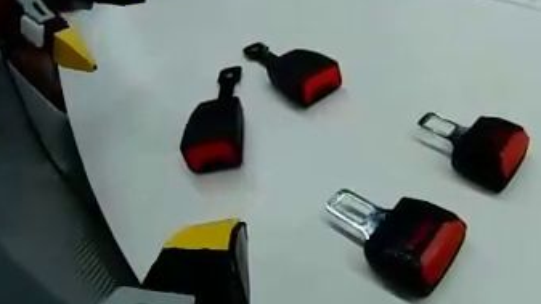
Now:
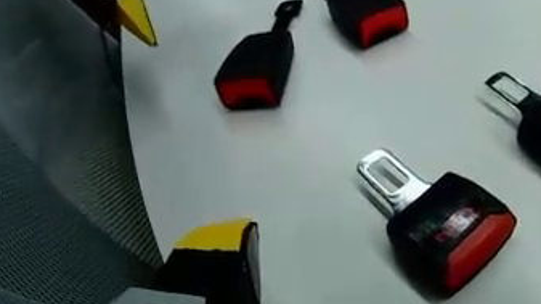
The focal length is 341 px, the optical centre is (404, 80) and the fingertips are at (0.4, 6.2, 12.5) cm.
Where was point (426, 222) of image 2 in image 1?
[397, 237]
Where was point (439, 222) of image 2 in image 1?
[408, 234]
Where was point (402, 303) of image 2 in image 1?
out of view
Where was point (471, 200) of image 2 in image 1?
[428, 214]
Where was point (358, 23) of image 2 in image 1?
[299, 84]
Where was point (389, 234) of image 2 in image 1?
[365, 255]
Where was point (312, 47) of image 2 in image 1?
[258, 109]
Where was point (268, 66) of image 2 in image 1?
[227, 129]
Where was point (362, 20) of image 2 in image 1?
[302, 81]
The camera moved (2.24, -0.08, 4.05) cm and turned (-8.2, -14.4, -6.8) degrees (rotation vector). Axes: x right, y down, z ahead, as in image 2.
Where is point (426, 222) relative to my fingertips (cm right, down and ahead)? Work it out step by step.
In image 1: (397, 237)
Lens distortion: too large to triangulate
Estimated depth: about 14.5 cm
Right of the camera: about 1.0 cm
Down from the camera: about 6.4 cm
From the fingertips = (right, down, depth) - fingertips = (1.0, 6.4, 14.5) - (0.4, 6.2, 12.5) = (0.6, 0.2, 2.0) cm
Would the fingertips close on that exact spot? no
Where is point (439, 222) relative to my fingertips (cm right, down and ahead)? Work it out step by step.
In image 1: (408, 234)
Lens distortion: too large to triangulate
Estimated depth: about 14.4 cm
Right of the camera: about 1.6 cm
Down from the camera: about 6.4 cm
From the fingertips = (right, down, depth) - fingertips = (1.6, 6.4, 14.4) - (0.4, 6.2, 12.5) = (1.2, 0.2, 1.9) cm
Would the fingertips close on that exact spot? no
